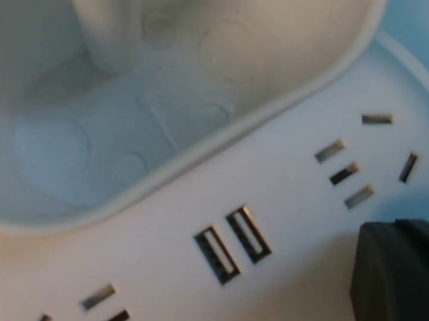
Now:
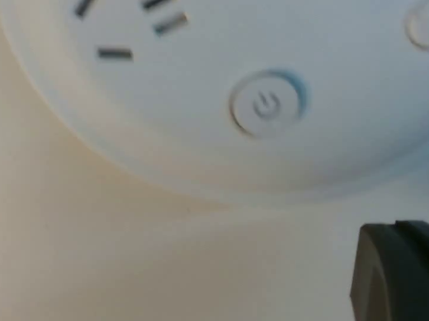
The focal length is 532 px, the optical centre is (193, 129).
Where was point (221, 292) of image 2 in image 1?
out of view
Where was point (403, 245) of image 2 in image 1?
on the gripper
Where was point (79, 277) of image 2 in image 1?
out of view
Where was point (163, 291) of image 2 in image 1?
out of view
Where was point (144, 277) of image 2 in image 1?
out of view
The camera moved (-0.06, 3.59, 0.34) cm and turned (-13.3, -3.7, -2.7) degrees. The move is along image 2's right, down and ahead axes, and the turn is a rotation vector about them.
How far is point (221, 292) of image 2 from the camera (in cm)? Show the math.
Same point in image 1: out of view, so can't triangulate
Estimated depth ≈ 13.1 cm
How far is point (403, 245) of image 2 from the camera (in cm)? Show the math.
Same point in image 1: it moves with the camera, so can't triangulate
Estimated depth ≈ 10.4 cm
